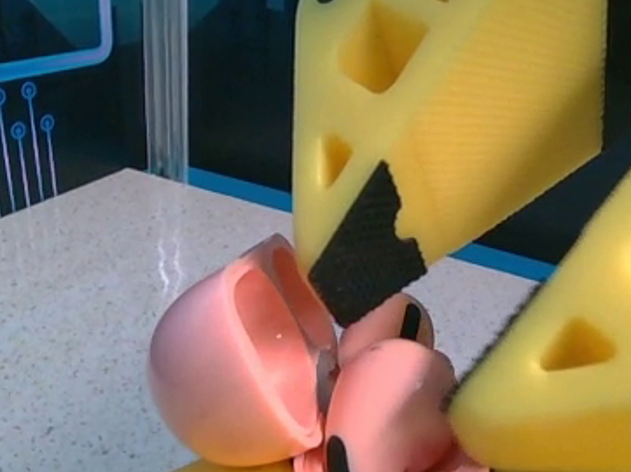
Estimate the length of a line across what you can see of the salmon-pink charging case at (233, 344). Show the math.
True span ≈ 2.0 cm
Edge pixels: (199, 282), (295, 455)
Span in the image = √((295 − 199)² + (455 − 282)²) = 198 px
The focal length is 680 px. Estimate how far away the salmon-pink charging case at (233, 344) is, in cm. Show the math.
Depth = focal length × true span / span in the image = 680 × 2.0 / 198 = 6.9 cm
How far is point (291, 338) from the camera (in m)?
0.085
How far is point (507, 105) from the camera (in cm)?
8.8
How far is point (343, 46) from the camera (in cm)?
8.4
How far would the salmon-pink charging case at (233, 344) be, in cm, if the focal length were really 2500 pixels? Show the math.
Depth = focal length × true span / span in the image = 2500 × 2.0 / 198 = 25.3 cm
